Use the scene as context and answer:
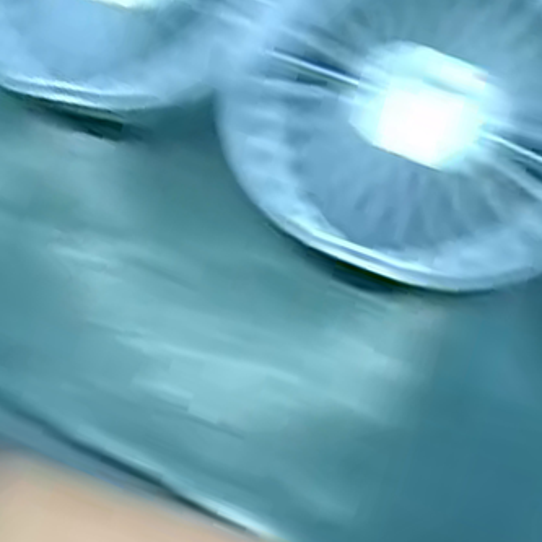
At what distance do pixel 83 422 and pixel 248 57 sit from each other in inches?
3.87

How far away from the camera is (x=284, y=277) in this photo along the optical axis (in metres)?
0.300

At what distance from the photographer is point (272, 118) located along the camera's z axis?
0.298m

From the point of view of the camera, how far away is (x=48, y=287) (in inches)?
11.75

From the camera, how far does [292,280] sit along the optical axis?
0.983ft

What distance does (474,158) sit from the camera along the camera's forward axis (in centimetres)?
29.2

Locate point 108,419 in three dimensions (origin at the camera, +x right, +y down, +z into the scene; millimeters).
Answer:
(-39, 36, 291)

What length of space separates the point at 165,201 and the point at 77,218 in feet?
0.075

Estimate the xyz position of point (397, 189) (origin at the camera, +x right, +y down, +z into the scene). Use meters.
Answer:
(0.031, -0.020, 0.293)

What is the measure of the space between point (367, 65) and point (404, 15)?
1.7cm

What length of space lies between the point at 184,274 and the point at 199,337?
17 mm

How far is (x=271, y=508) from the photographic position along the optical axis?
0.286 m

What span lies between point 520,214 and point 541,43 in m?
0.048

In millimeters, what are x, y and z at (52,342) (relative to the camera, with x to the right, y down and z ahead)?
(-53, 18, 295)

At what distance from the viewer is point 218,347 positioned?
29.5 centimetres

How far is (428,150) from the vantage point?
0.294 m

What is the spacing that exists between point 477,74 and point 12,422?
14.3cm

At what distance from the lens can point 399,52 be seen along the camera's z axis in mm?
304
